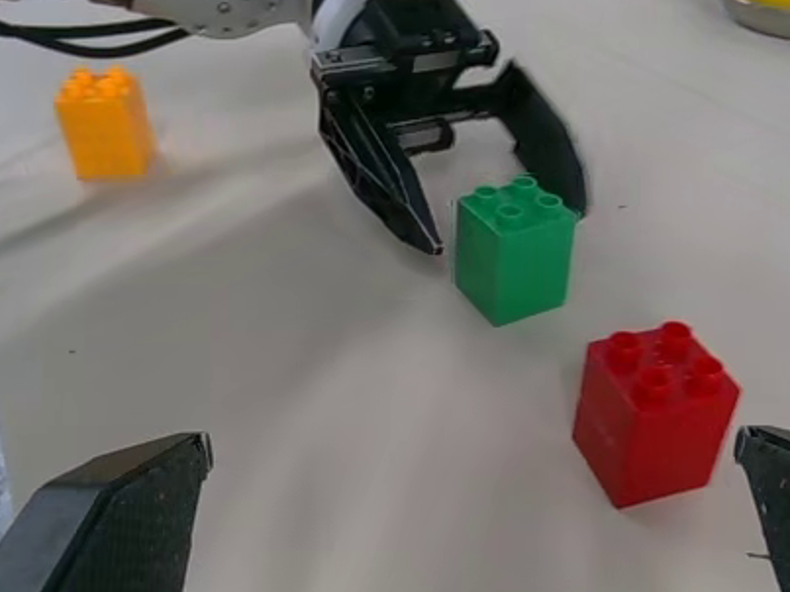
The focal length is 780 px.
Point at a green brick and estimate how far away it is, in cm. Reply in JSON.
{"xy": [516, 228], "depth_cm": 26.0}
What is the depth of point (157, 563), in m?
0.083
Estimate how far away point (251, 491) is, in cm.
23.7
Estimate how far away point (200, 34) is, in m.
0.350
